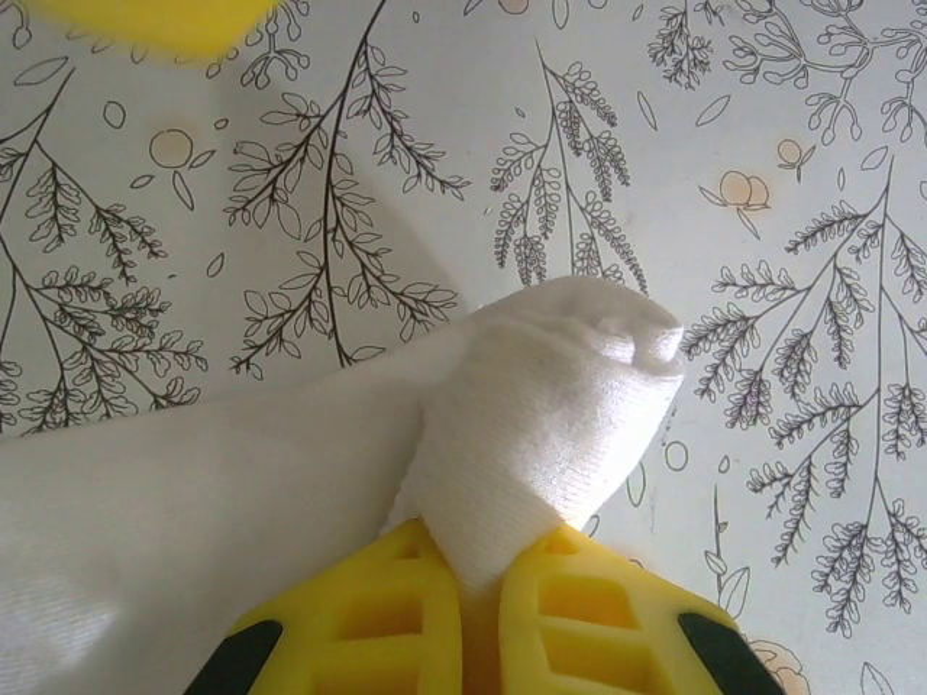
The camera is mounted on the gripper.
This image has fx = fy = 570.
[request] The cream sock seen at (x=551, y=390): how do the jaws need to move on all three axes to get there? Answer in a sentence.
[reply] The cream sock seen at (x=551, y=390) is 0.010 m right, 0.032 m up and 0.001 m back.
